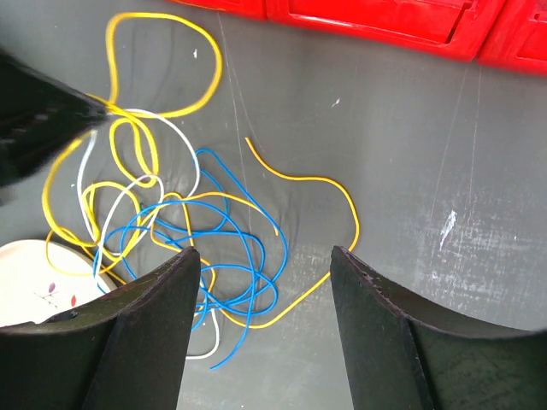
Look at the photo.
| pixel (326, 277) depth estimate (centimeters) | 23.9 |
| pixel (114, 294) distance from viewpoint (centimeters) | 9.0 |
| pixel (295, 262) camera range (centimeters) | 24.5 |
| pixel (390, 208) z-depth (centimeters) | 22.2 |
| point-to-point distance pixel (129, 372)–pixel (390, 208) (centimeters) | 18.8 |
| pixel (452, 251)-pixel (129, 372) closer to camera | pixel (129, 372) |
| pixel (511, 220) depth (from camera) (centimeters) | 20.3 |
